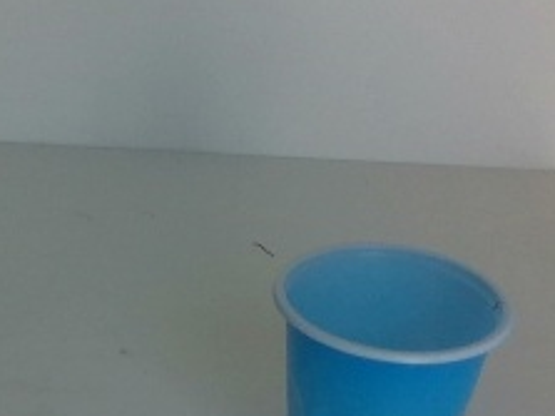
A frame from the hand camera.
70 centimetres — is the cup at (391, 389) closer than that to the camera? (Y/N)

Y

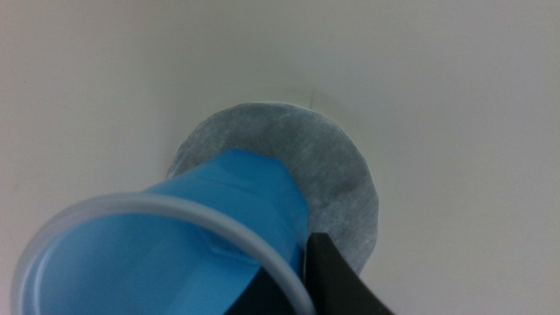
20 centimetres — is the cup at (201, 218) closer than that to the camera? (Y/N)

Y

